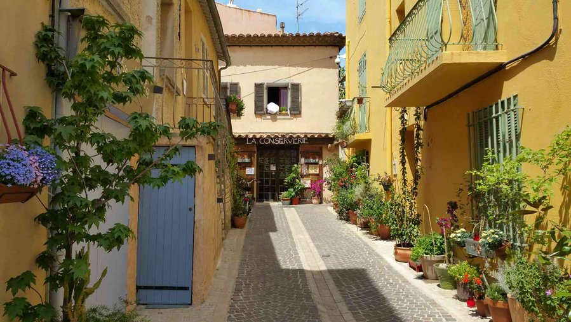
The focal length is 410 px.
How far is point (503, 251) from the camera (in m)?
4.947
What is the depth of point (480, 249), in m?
5.156
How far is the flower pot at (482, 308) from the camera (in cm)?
506.6
